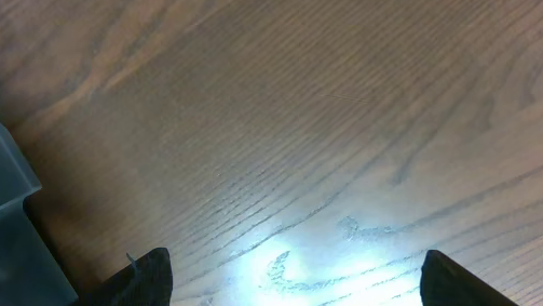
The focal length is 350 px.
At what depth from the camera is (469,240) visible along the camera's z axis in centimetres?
26.5

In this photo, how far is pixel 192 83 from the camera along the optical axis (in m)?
0.265

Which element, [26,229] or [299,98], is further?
[26,229]

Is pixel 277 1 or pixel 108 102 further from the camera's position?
pixel 108 102

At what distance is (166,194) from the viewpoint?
11.14 inches

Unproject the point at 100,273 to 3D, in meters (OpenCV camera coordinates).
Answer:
(-0.142, 0.100, 0.302)

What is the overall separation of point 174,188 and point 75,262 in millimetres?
110

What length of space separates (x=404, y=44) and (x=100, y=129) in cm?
23.6

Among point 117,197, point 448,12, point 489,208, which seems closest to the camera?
point 448,12

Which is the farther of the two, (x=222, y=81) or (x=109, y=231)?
(x=109, y=231)

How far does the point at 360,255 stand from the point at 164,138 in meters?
0.178

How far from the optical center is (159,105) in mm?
270

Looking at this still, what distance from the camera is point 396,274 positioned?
0.276m

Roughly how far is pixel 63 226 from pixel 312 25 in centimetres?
25.5

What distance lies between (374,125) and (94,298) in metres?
0.222

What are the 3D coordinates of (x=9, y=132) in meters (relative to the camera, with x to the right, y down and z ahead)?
(-0.205, -0.016, 0.287)

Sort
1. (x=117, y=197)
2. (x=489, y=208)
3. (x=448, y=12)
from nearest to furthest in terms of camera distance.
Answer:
(x=448, y=12)
(x=489, y=208)
(x=117, y=197)

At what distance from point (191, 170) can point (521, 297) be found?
285 mm

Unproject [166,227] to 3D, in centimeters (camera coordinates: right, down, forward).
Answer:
(-8.3, 6.0, 28.8)

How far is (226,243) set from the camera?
286 millimetres

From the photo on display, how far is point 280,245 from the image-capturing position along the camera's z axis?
0.281 m

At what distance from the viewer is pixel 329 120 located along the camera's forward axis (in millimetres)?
259

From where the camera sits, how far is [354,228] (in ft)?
0.894
